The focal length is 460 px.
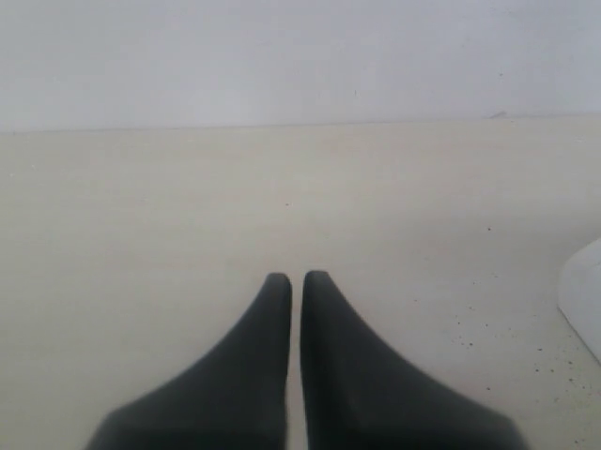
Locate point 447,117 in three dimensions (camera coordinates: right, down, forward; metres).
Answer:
(0.219, -0.127, 0.682)

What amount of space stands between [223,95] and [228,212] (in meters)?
0.222

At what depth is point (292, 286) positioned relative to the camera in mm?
105

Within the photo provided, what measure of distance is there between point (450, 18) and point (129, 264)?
1.617ft

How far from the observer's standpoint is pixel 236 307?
36.9 centimetres

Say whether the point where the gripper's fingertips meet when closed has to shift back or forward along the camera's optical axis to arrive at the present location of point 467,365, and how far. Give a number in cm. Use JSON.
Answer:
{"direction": "forward", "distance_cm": 20.2}

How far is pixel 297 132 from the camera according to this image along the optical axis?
652 mm

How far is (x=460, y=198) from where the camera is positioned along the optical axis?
502 millimetres

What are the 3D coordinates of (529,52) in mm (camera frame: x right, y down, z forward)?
(313, -206, 635)

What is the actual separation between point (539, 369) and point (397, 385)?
0.306 metres

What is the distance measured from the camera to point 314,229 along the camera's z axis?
45.5 centimetres

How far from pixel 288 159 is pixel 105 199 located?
0.712 ft

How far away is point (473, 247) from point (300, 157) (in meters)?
0.244

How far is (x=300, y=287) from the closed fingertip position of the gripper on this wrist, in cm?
1.6

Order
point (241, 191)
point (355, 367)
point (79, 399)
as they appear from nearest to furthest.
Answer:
point (355, 367), point (79, 399), point (241, 191)

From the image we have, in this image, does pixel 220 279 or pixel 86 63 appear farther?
pixel 86 63

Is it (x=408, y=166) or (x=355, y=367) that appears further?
(x=408, y=166)

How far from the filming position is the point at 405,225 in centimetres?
45.9

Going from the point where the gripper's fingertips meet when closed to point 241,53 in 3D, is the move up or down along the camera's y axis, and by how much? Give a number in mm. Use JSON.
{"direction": "up", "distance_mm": 228}

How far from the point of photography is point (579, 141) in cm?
61.8

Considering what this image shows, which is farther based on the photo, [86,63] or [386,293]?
[86,63]

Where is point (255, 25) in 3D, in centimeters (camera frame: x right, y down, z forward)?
(-5.4, -22.5, 58.5)

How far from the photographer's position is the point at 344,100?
65.6 centimetres

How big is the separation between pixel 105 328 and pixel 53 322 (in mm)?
43

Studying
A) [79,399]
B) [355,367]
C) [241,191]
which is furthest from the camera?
[241,191]

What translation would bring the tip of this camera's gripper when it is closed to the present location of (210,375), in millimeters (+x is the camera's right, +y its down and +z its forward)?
(-15, -7, -51)

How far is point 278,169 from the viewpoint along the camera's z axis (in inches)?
22.00
